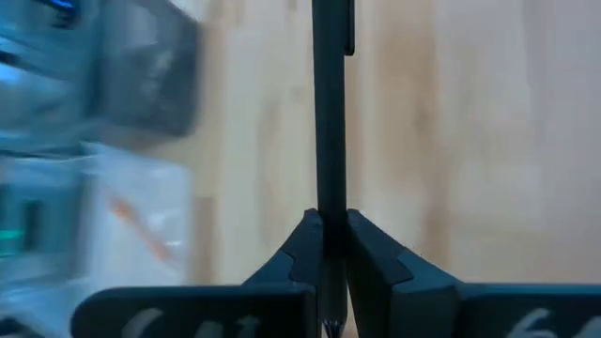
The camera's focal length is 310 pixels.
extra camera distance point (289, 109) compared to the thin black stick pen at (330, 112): 13.2 centimeters.
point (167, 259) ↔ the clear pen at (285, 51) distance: Clear pen not found.
